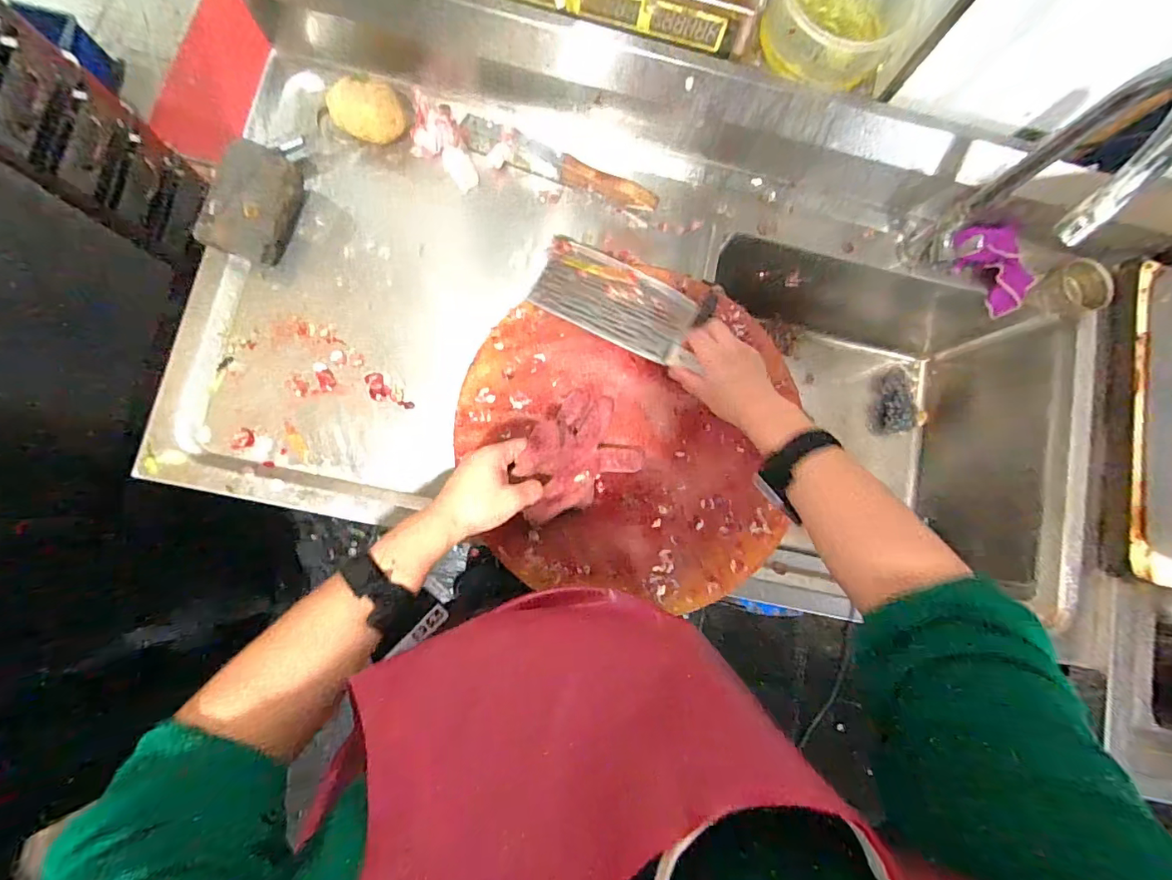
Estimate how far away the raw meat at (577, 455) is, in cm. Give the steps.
Opposite edges: (531, 523), (639, 448)
Actual span ~ 14.3 cm
Span in the image = sqrt((639 - 531)**2 + (523 - 448)**2) = 131 px
Focal length ~ 490 px
Distance from the camera = focal length * actual span / span in the image = 490 * 14.3 / 131 = 53.5 cm
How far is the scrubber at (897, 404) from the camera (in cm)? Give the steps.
Opposite edges: (893, 364), (893, 434)
Actual span ~ 12.9 cm
Span in the image = 434 - 364 = 70 px
Distance from the camera = focal length * actual span / span in the image = 490 * 12.9 / 70 = 90.3 cm
